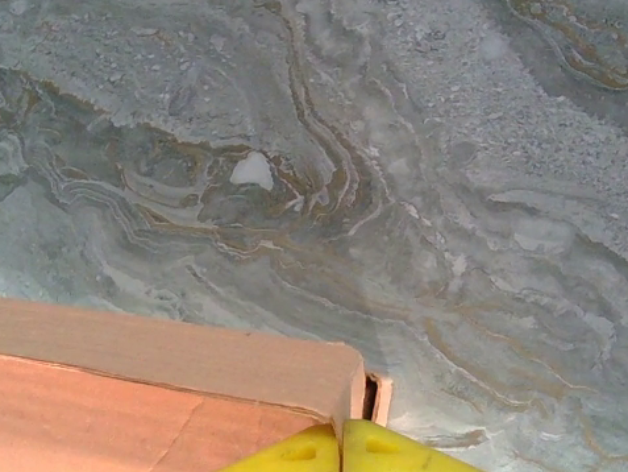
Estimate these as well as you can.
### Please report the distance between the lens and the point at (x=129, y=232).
about 25.1 cm

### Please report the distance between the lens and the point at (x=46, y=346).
about 11.0 cm

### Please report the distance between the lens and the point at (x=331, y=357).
about 11.0 cm

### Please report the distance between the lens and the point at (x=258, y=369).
about 10.3 cm

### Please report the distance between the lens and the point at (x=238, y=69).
about 26.4 cm

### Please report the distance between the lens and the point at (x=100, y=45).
about 28.5 cm

